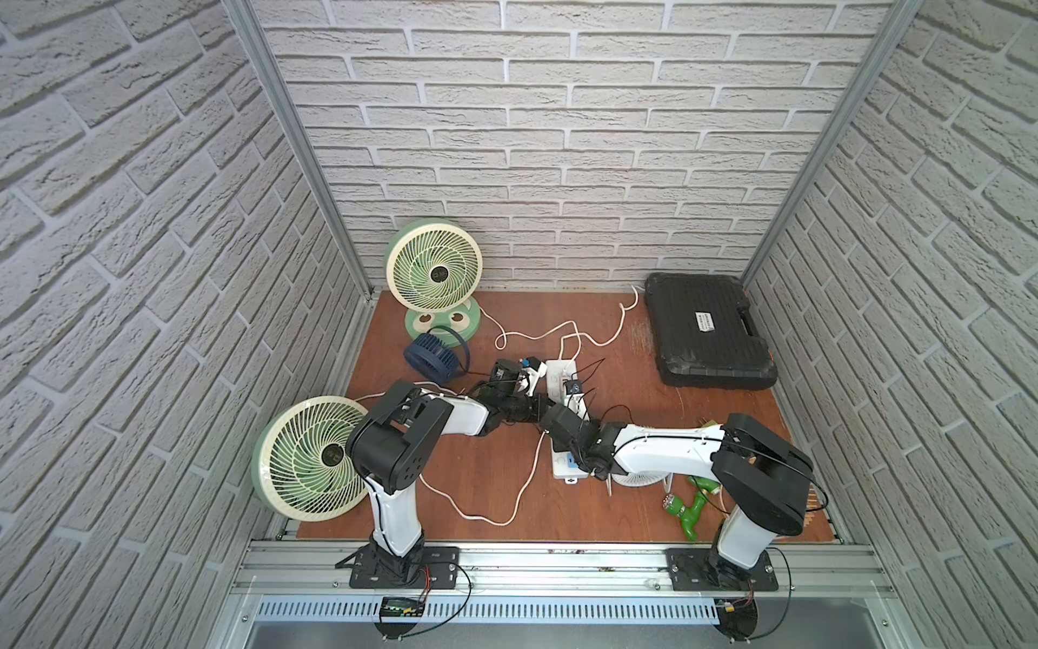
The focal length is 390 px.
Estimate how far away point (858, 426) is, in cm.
81.2
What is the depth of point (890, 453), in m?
0.739
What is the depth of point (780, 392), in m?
1.065
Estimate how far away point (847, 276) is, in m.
0.840
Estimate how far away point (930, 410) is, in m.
0.664
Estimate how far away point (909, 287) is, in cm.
69.8
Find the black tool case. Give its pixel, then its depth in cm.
(706, 334), 103.7 cm
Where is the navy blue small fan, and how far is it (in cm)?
(431, 359), 92.3 cm
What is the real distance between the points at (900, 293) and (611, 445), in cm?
60.8
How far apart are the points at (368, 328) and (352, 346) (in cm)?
7.3
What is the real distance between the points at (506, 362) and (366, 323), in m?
0.557
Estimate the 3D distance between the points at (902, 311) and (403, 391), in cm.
87.7
